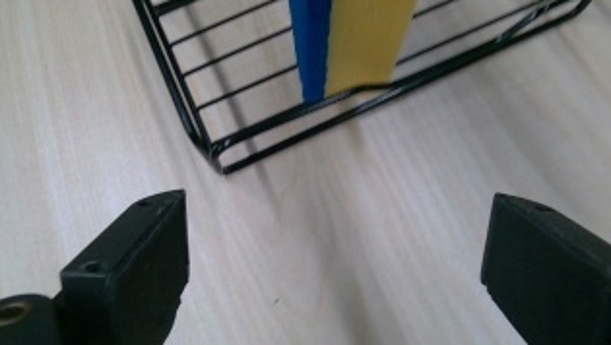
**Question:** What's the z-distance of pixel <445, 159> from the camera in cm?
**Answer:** 20.0 centimeters

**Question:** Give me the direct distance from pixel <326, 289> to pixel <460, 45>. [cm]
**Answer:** 14.0 centimeters

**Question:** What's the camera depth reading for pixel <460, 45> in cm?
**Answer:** 21.8 centimeters

